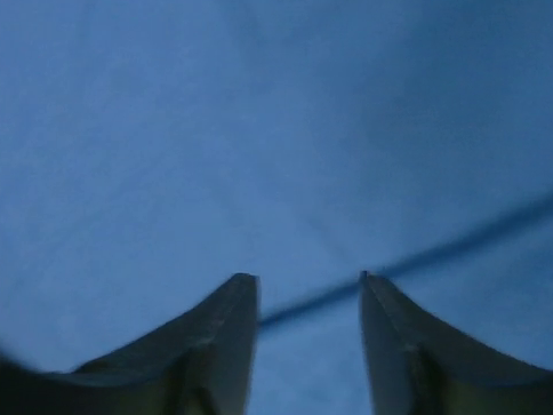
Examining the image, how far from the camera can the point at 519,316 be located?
0.906ft

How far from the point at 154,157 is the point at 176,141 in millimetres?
17

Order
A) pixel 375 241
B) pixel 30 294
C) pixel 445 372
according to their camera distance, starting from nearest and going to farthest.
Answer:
pixel 445 372, pixel 375 241, pixel 30 294

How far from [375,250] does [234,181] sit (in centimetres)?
9.6

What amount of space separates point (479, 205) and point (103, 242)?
235 millimetres

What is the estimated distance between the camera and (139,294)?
0.307 metres

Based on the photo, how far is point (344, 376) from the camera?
1.011 ft

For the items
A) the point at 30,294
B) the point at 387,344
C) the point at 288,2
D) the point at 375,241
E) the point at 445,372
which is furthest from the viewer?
the point at 30,294

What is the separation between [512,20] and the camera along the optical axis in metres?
0.220

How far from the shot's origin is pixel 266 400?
326 millimetres

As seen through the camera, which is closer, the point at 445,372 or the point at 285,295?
the point at 445,372

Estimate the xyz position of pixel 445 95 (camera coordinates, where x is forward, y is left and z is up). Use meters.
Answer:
(0.237, -0.091, 0.060)

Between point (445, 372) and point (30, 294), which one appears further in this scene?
point (30, 294)

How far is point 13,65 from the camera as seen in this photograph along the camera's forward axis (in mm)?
263

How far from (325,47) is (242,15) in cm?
4.6

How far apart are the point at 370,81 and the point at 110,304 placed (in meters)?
0.223

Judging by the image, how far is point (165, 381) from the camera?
0.062 meters

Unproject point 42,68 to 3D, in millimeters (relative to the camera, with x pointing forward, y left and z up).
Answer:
(261, 130, 78)

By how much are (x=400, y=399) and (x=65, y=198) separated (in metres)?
0.261

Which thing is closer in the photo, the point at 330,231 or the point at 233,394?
the point at 233,394

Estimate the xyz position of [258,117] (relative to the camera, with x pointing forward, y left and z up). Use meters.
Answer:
(0.255, 0.010, 0.050)

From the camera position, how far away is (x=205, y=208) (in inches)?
10.99

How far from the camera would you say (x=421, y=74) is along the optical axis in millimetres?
236
